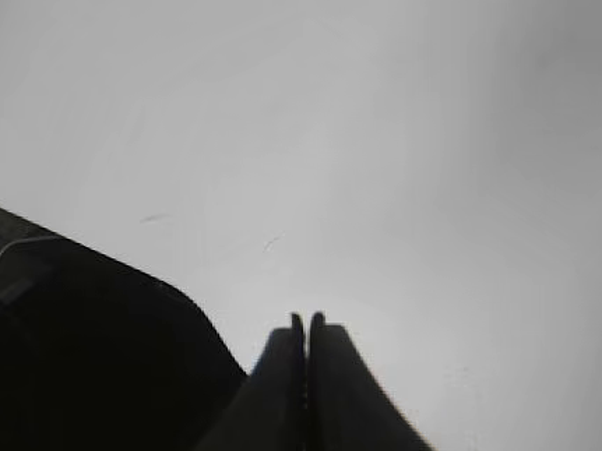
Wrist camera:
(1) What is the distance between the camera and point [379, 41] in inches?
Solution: 11.3
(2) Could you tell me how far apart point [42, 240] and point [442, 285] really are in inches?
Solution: 7.0
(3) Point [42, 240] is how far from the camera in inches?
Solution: 12.2
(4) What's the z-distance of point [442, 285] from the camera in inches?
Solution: 11.2
